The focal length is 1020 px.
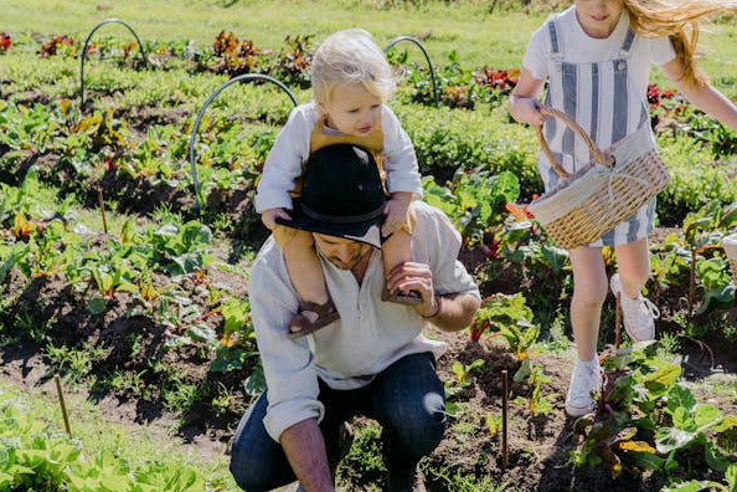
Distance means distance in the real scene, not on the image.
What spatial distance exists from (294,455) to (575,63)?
1.74 meters

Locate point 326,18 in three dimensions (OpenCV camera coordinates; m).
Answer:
(-0.56, -3.11, 14.10)

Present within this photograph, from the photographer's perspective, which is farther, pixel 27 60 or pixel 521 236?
pixel 27 60

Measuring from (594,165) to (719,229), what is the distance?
1.95 metres

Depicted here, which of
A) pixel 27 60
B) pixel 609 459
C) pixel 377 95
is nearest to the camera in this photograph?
pixel 377 95

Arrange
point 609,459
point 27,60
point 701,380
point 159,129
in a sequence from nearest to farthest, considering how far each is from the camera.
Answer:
point 609,459 → point 701,380 → point 159,129 → point 27,60

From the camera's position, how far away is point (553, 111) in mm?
3472

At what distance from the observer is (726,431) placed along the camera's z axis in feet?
11.1

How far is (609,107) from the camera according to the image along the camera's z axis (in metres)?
3.71

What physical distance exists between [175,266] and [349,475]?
184 cm

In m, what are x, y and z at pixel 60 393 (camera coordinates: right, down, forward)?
(-1.08, 0.52, 3.64)

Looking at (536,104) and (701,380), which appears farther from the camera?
(701,380)

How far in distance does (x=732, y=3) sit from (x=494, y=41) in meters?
8.43

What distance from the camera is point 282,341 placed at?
121 inches

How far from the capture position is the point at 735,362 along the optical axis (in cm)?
455

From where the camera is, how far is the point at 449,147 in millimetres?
6802

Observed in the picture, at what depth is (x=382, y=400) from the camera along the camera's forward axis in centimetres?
327

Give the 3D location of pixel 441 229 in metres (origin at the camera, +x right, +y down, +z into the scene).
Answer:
(0.23, -0.05, 3.28)

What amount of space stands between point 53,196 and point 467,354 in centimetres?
370

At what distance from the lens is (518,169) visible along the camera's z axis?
21.3 feet

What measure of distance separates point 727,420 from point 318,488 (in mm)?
1437

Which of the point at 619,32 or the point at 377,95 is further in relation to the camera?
the point at 619,32

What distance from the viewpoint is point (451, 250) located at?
10.8ft
